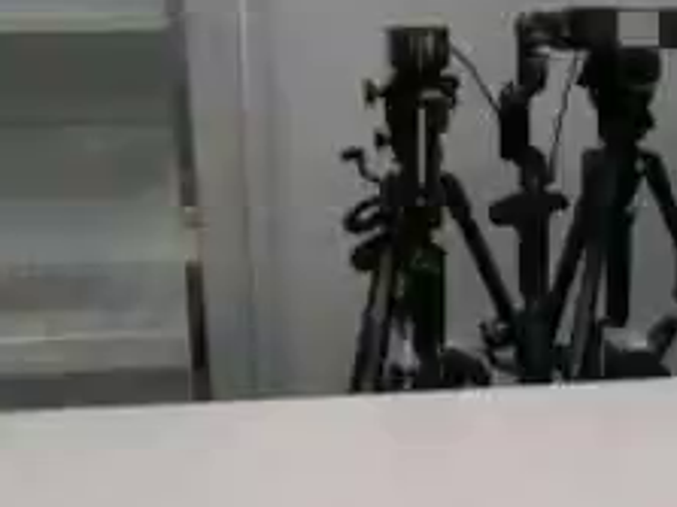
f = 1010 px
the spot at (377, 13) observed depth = 165.0 centimeters
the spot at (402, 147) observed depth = 124.9 centimeters
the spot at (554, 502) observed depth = 52.0 centimeters
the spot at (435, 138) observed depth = 114.5 centimeters
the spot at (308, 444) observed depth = 62.7 centimeters
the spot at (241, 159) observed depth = 155.0 centimeters
